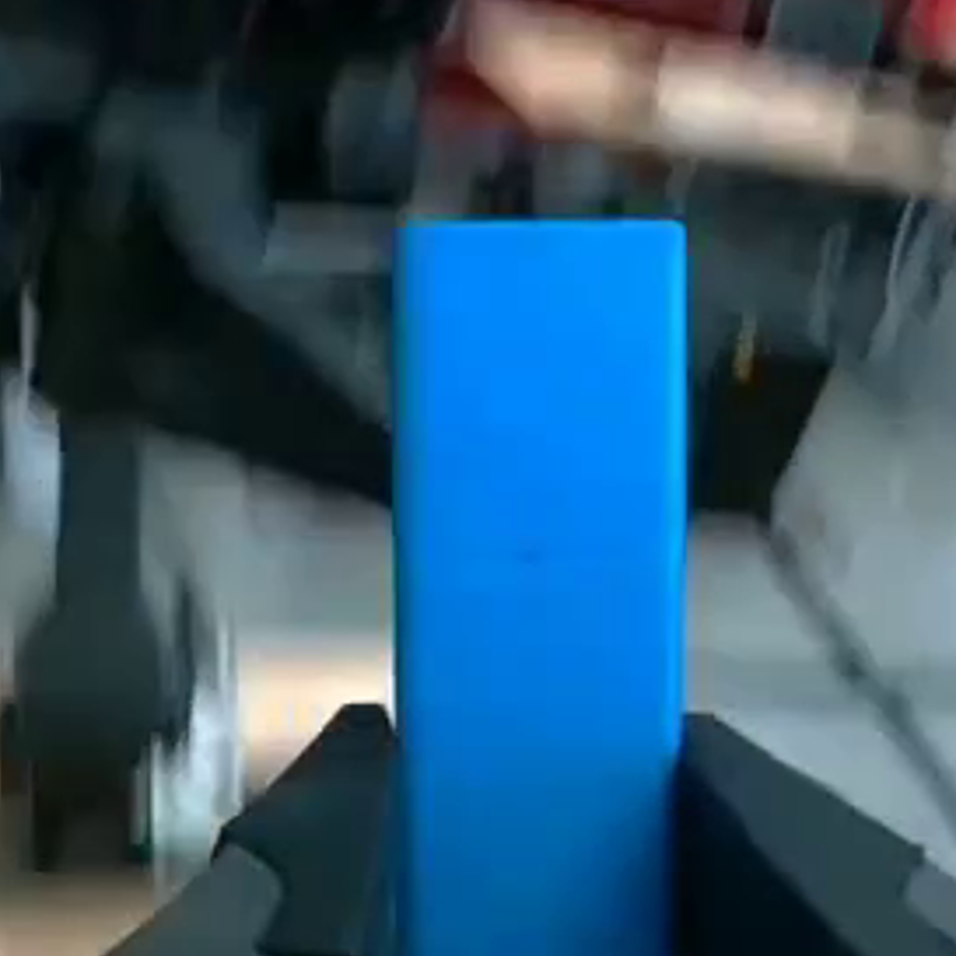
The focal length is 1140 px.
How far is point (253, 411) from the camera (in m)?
0.190
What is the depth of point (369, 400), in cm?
17.7
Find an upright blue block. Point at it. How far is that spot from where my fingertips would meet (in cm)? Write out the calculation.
Where the fingertips would meet: at (550, 751), depth ≈ 10.9 cm
Upright blue block: at (537, 635), depth ≈ 9.1 cm
Forward = object depth − fingertip depth = 9.1 − 10.9 = -1.8 cm
Right of the fingertips ≈ -0.3 cm
Down from the fingertips ≈ -1.2 cm
Distance = √(forward² + right² + down²) = √((-1.8)² + (-0.3)² + (-1.2)²) = 2.2 cm
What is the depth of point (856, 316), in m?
3.929
